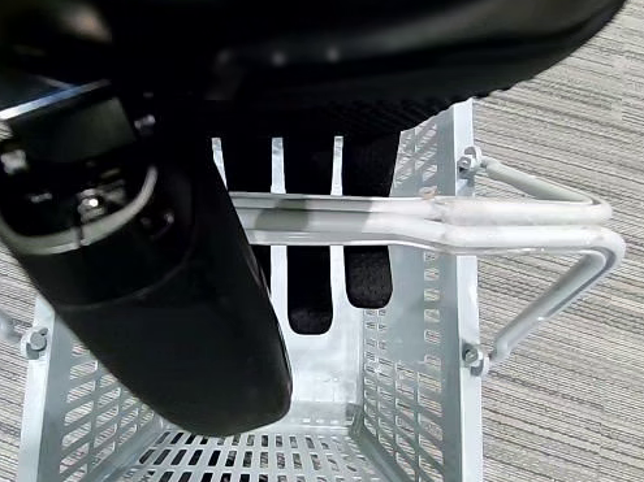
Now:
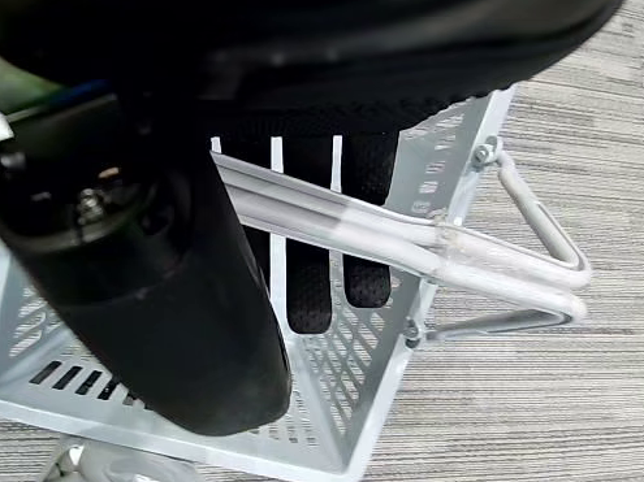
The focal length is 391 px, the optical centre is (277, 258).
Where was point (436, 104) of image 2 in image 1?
on the gripper
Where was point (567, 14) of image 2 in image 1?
on the gripper
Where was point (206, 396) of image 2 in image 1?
on the gripper
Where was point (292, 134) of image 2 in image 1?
on the gripper
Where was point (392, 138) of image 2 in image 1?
on the gripper
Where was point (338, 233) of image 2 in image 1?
moved
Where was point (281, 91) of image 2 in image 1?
on the gripper
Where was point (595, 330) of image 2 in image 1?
out of view
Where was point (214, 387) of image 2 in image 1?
on the gripper
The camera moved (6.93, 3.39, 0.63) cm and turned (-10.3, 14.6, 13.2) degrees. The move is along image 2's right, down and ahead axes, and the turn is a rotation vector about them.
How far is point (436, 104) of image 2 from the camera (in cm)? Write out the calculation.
Match in image 1: it moves with the camera, so can't triangulate
Depth ≈ 6.5 cm
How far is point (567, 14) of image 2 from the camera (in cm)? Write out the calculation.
Match in image 1: it moves with the camera, so can't triangulate
Depth ≈ 5.0 cm
